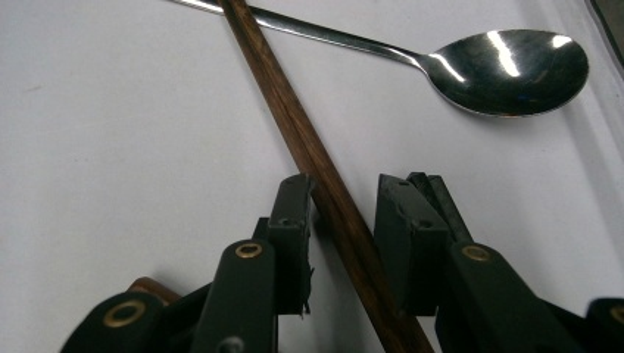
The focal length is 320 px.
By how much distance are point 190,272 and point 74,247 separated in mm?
40

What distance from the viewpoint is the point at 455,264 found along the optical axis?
0.06 meters

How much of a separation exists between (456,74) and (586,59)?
39 mm

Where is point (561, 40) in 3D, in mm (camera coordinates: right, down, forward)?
(86, -47, 109)

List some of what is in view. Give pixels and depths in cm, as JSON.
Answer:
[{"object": "metal spoon", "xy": [508, 62], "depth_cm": 11.2}, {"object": "dark wooden chopstick", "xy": [295, 125], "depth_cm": 11.5}]

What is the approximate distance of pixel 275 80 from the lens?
0.12 meters

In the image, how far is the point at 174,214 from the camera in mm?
110

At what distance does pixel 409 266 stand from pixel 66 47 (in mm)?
150

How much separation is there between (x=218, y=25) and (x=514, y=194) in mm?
132

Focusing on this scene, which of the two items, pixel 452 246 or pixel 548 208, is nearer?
pixel 452 246

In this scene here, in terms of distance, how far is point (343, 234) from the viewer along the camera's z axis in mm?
94

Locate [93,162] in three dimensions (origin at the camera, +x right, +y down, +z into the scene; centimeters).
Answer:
(-7.8, -0.5, 11.4)

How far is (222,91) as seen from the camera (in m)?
0.12

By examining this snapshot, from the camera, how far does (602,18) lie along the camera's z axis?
0.13 metres

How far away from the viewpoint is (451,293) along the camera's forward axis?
0.06 metres

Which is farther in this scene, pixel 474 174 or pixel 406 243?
pixel 474 174

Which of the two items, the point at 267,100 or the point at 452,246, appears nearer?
the point at 452,246

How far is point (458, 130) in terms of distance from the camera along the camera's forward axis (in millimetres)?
121
